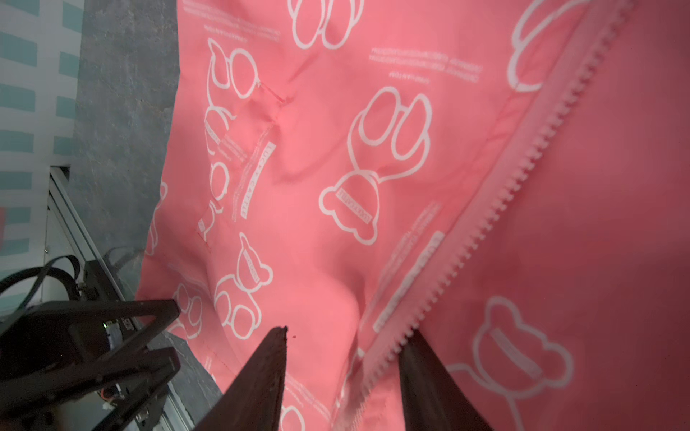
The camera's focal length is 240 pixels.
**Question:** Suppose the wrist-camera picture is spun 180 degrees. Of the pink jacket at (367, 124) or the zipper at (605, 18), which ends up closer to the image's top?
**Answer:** the pink jacket

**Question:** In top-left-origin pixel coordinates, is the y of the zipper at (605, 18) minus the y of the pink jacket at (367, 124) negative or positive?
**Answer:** negative

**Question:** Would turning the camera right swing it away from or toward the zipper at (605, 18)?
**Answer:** toward

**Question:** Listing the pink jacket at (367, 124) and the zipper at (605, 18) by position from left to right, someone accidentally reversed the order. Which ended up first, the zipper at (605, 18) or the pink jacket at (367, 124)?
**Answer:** the zipper

